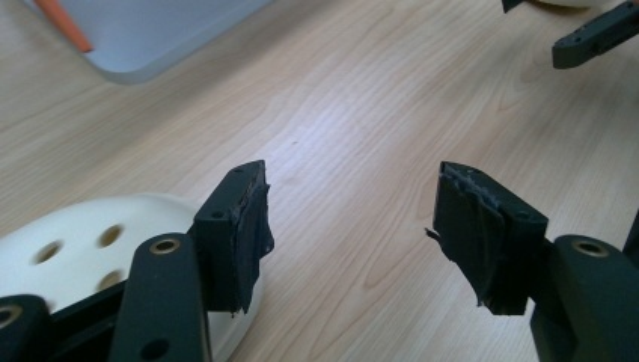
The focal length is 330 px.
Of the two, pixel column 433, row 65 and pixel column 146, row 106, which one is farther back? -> pixel column 433, row 65
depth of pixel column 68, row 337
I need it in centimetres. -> 6.1 centimeters
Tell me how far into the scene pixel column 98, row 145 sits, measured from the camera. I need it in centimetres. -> 19.9 centimeters
